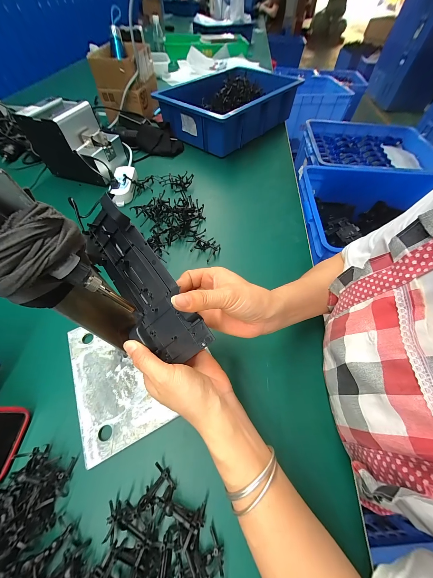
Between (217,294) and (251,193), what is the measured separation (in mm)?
467

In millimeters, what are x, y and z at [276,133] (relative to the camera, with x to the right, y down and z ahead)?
(226, -589, 757)

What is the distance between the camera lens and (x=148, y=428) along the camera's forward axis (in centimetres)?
26.2

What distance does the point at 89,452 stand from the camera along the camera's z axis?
24.9 cm

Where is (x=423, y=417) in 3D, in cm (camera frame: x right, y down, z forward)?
(15.5, 9.6, 14.9)

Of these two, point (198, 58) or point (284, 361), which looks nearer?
point (284, 361)

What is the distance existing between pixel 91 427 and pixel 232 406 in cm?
20.4

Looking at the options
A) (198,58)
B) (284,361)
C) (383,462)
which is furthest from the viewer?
(198,58)

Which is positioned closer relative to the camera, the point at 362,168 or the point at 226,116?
the point at 226,116

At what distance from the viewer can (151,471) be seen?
0.249m

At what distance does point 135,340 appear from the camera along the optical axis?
0.674ft

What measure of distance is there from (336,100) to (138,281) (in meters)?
2.143

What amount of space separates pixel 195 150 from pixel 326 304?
0.674 meters

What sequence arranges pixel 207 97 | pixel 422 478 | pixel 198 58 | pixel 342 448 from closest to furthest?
pixel 422 478, pixel 342 448, pixel 207 97, pixel 198 58

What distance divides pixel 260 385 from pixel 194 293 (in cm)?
19.6

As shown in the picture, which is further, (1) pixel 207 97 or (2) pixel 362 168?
(2) pixel 362 168

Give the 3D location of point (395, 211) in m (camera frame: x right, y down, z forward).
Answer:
(0.821, -0.353, 0.912)

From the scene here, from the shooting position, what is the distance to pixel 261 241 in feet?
1.517

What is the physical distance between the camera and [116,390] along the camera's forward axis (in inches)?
11.26

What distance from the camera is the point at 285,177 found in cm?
60.8

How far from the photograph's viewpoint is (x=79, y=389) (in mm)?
288

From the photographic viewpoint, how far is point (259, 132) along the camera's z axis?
0.691 metres

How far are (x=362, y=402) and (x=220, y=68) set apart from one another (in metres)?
1.927
